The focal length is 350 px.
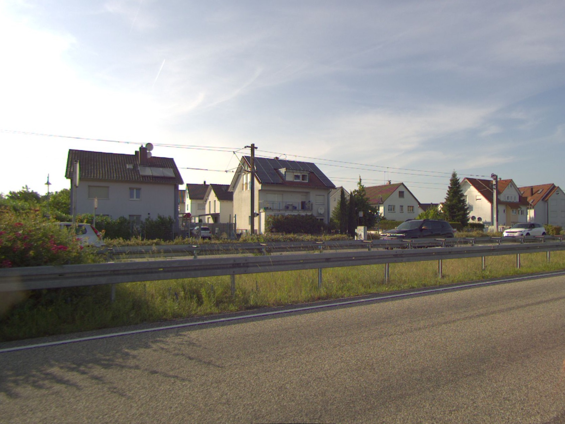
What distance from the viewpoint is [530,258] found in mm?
11652

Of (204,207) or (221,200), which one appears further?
(204,207)

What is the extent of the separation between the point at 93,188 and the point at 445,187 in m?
54.9

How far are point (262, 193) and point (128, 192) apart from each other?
16019 millimetres

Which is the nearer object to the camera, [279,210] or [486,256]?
[486,256]

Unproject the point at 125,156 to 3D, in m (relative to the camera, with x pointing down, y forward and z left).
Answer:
(-6.28, 41.52, 18.31)

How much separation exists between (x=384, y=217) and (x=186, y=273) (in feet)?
190

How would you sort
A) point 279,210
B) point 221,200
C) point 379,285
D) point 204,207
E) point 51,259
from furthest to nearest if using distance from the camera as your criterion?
point 204,207, point 221,200, point 279,210, point 379,285, point 51,259

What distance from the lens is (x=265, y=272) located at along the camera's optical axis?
8038 millimetres

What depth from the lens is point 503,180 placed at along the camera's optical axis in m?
72.6

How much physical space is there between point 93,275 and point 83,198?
115 feet

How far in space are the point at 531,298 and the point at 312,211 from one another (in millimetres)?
42465

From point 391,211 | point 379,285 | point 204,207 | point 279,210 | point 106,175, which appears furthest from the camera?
point 204,207

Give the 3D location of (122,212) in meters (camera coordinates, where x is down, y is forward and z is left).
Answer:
(0.08, 37.27, 16.78)

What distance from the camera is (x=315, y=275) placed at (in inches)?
289

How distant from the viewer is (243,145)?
81.7 ft

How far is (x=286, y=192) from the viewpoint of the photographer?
157 feet

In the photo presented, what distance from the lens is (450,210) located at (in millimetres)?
60029

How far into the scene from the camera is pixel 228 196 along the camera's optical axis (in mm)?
59931

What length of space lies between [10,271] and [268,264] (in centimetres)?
380

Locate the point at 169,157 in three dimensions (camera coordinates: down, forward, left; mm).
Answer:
(-6580, 44438, 14212)

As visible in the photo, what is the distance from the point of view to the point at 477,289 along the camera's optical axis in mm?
7121

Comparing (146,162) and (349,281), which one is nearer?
(349,281)
